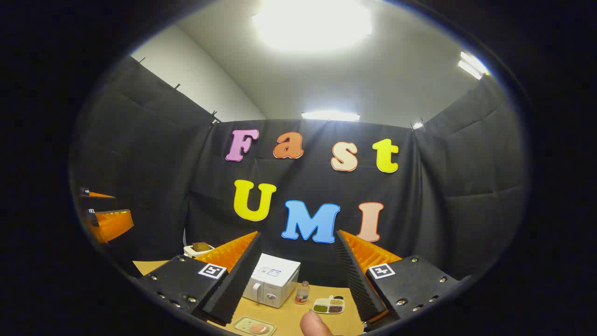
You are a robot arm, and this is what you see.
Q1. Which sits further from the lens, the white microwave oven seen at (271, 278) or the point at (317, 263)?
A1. The point at (317, 263)

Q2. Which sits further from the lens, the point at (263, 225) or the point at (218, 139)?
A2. The point at (218, 139)

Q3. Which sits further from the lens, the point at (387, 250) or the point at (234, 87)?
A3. The point at (234, 87)

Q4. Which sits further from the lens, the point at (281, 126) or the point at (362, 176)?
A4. The point at (281, 126)

